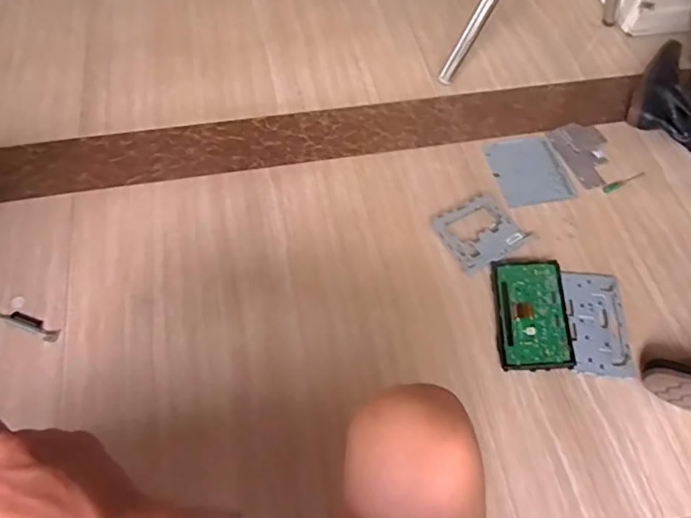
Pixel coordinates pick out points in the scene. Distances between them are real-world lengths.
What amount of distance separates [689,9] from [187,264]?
52.61 inches

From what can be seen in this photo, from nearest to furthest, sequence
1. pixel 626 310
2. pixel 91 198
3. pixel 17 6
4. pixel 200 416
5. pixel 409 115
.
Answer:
pixel 200 416
pixel 626 310
pixel 91 198
pixel 409 115
pixel 17 6

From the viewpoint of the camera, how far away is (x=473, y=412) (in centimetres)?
81.3

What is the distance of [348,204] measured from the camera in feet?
3.35

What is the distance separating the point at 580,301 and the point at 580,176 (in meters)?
0.30

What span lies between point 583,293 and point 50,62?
4.052 ft

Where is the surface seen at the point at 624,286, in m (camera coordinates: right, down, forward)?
(0.519, 0.051, 0.950)

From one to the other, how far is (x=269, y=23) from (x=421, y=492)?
4.082 feet

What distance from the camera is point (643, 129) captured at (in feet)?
3.73

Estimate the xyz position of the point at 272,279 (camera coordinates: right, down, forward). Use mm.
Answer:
(-124, 36, 912)

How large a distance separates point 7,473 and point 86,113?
0.99m

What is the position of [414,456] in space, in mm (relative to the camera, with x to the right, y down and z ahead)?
(48, 135, 354)

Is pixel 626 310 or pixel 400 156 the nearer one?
pixel 626 310

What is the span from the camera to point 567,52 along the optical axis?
131.6 cm

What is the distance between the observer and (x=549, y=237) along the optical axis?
98.4cm

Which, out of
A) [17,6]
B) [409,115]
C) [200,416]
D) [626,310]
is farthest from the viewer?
[17,6]

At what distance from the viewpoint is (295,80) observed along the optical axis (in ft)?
4.00

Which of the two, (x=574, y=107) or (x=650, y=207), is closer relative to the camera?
(x=650, y=207)

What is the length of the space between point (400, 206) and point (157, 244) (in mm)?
454

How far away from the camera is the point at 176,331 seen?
2.885ft

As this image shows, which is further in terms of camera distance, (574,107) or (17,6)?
(17,6)

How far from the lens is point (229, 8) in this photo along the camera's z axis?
1.34 meters

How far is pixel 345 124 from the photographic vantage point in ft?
3.77
